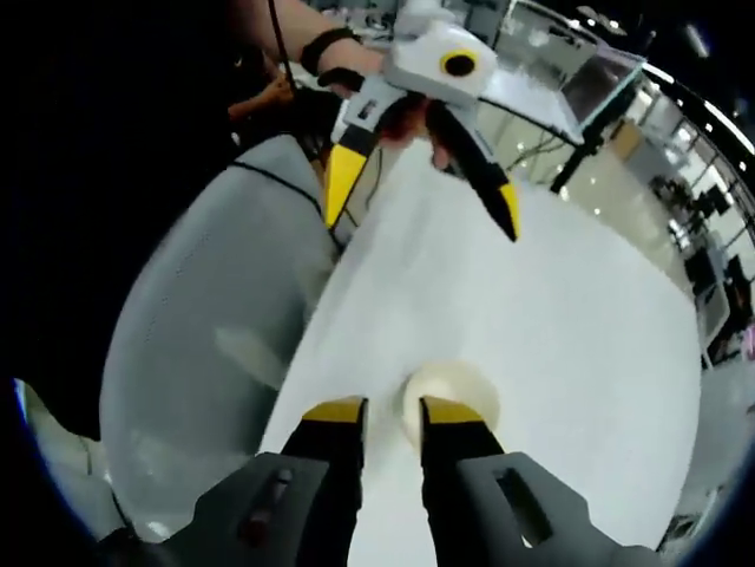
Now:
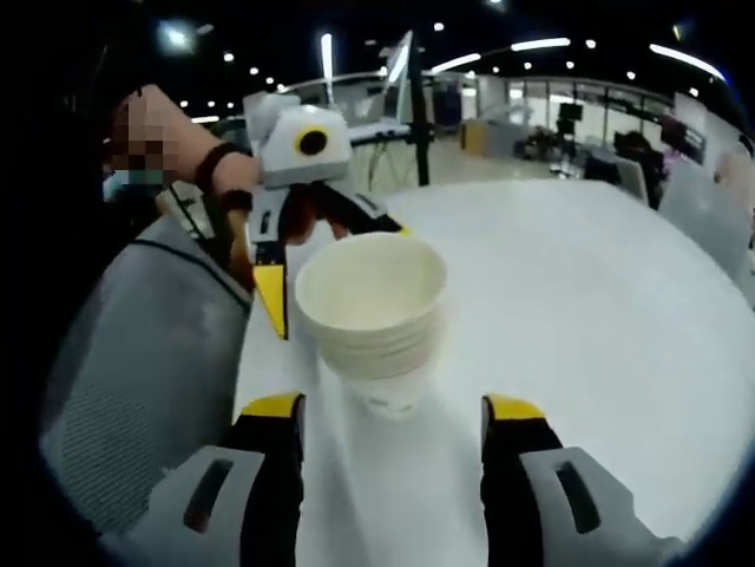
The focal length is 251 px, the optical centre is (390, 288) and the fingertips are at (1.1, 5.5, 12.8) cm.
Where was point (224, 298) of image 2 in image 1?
[320, 236]
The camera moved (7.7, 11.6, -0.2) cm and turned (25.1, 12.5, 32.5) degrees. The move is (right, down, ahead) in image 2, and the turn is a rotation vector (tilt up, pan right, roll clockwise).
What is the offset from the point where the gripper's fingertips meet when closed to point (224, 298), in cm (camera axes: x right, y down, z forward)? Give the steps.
Same point in image 1: (320, 236)
Lens distortion: large, but it mostly cancels out here
Corrected for the turn = (320, 236) rotated by (-25.1, -12.5, -32.5) degrees = (267, 413)
Disparity in y = 413 - 298 = 115 px
Pixels from centre = 413 - 288 = 125 px
Depth = (focal length * move down - pixels from centre * move ahead) / disparity = (251 * 11.6 - 125 * (-0.2)) / 115 = (2911.6 - (-25)) / 115 = 2936.6 / 115 = 25.5 cm
Right of the camera ~ -19.9 cm
Down from the camera ~ 1.2 cm
From the fingertips = (right, down, depth) - fingertips = (-19.9, 1.2, 25.5) - (1.1, 5.5, 12.8) = (-21.0, -4.3, 12.7) cm
Between the fingers? no
